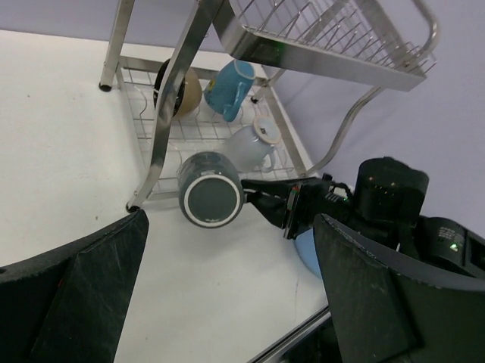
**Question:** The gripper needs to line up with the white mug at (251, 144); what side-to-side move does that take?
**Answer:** To line the gripper up with the white mug at (251, 144), it needs to move 21 mm right.

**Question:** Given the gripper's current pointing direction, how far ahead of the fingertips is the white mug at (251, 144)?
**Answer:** Looking down the gripper's axis, the fingertips are behind the white mug at (251, 144) by 336 mm.

